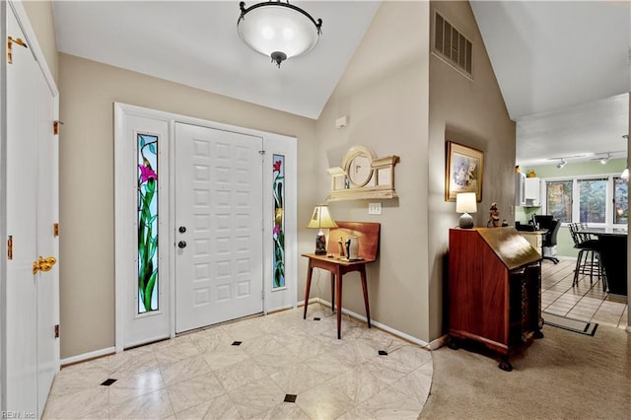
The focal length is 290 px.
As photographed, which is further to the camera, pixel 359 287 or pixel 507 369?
pixel 359 287

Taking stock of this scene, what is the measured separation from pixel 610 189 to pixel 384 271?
778cm

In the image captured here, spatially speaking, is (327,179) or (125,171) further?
(327,179)

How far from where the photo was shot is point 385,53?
119 inches

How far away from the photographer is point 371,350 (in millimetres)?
2631

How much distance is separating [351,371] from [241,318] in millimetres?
1557

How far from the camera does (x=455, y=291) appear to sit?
2703 mm

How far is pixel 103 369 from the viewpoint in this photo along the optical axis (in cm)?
232

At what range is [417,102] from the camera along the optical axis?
8.96 feet

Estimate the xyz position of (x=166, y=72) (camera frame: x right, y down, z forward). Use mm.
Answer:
(-1449, -1335, 2836)

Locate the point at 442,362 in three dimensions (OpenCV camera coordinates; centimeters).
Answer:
(106, 127, 244)

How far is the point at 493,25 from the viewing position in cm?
322

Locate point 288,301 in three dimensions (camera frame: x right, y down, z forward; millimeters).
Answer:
(-348, 1170, 3748)

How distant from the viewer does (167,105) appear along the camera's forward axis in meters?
2.89

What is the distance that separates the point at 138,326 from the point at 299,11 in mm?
2953

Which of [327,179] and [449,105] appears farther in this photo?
[327,179]

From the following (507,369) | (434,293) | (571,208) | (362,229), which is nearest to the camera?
(507,369)

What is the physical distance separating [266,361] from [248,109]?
8.70 ft

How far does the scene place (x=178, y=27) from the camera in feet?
8.50

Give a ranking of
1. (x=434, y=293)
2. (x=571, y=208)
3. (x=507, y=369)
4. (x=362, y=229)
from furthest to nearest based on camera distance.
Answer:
(x=571, y=208) > (x=362, y=229) > (x=434, y=293) > (x=507, y=369)

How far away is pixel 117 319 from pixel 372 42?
12.2 ft

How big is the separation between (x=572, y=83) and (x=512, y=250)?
2.36 meters

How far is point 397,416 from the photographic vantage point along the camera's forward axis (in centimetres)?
179
